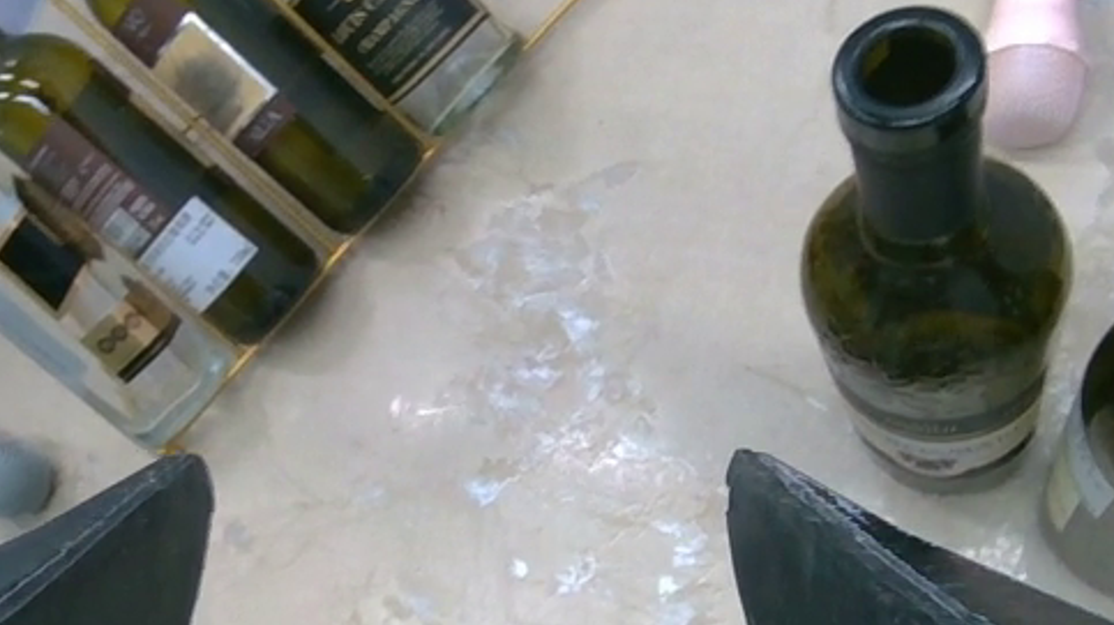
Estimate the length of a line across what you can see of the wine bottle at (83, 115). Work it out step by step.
True size ≈ 7.1 cm
Opposite edges: (30, 177), (117, 78)
Size in the image = sqrt((117 - 30)^2 + (177 - 78)^2) = 132 px
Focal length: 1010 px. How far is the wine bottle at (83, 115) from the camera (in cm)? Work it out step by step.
Distance = focal length * true size / size in the image = 1010 * 7.1 / 132 = 54.3 cm
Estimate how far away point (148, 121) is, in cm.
55.2
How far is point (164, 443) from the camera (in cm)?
61.4
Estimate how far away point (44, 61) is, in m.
0.540
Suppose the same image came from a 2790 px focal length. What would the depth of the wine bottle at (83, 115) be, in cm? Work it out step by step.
Distance = focal length * true size / size in the image = 2790 * 7.1 / 132 = 150.1 cm
